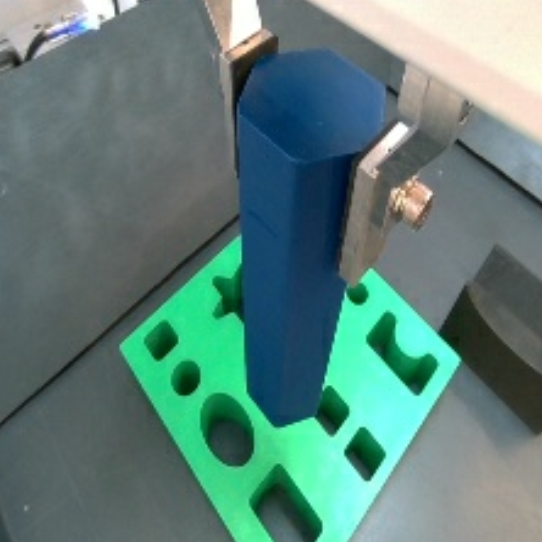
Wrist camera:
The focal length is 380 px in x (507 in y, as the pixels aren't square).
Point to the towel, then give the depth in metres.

I can't find the towel in this picture.

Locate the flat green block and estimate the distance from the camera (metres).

(155, 355), 0.380 m

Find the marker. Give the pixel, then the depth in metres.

I can't see the marker here.

